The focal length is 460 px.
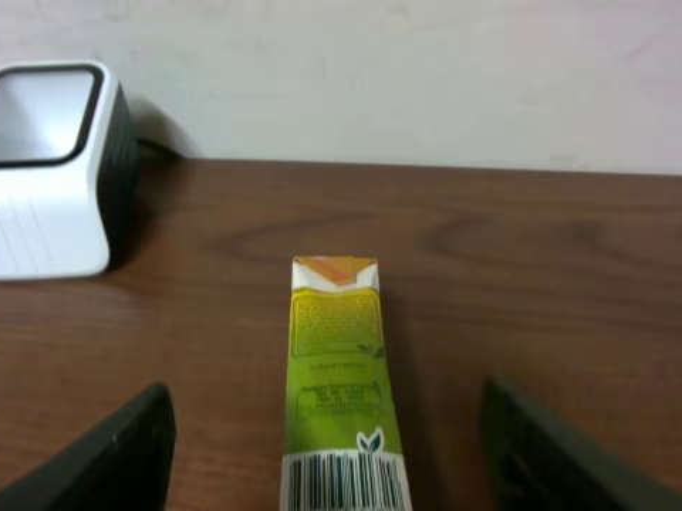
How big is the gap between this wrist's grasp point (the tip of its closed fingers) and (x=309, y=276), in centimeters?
10.0

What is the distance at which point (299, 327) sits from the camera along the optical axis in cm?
17.1

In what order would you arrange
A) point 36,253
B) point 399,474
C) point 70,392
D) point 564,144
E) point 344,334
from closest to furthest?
point 399,474 < point 344,334 < point 70,392 < point 36,253 < point 564,144

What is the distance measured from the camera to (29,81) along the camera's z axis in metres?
0.276

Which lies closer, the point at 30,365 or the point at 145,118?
the point at 30,365

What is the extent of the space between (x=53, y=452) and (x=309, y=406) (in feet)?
0.415

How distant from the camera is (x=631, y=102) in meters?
0.329

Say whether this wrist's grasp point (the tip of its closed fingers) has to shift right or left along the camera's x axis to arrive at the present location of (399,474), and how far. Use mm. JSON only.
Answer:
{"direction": "right", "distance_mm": 22}

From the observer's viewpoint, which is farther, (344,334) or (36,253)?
(36,253)

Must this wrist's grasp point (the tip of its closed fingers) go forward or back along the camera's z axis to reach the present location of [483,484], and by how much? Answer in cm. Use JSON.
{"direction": "forward", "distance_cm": 9.0}

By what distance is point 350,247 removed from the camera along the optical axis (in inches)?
11.57

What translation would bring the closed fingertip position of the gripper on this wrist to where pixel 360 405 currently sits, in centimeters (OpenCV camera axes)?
(1.1, 1.3, 5.2)

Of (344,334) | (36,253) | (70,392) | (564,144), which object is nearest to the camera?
(344,334)

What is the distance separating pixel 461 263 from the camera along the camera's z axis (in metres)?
0.283

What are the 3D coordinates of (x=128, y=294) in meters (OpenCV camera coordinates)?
(-0.123, 0.023, 0.260)

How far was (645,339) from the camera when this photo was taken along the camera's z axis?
0.240 metres

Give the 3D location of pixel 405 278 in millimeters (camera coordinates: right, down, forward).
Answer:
(37, 14, 273)

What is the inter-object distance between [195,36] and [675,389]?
1.133 ft

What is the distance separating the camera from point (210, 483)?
182 mm

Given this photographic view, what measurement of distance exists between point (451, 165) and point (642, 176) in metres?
0.143

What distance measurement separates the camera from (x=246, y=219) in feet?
1.034

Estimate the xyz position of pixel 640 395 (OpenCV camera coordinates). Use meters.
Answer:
(0.136, 0.064, 0.216)

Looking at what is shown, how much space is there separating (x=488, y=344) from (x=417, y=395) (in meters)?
0.049

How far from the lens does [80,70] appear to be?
0.281 m

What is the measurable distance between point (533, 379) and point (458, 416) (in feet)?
0.143

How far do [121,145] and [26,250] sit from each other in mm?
92
